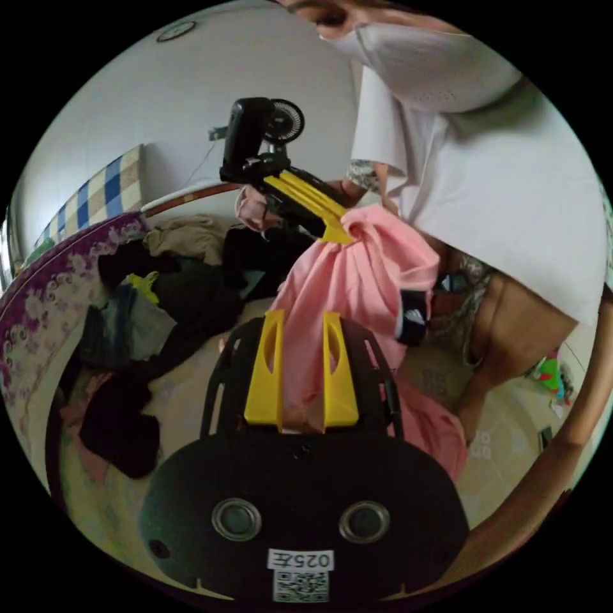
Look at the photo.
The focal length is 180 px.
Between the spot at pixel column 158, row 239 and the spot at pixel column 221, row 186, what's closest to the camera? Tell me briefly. Looks like the spot at pixel column 158, row 239.
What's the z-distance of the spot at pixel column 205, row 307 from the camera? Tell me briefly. Estimated at 68 cm.
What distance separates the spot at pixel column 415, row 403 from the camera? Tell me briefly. Maybe 41 cm.
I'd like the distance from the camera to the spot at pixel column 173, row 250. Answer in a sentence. It's 76 cm away.
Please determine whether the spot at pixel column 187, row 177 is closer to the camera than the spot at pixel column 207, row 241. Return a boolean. false
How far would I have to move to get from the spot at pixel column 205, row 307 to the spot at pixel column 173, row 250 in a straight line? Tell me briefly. ~43 cm
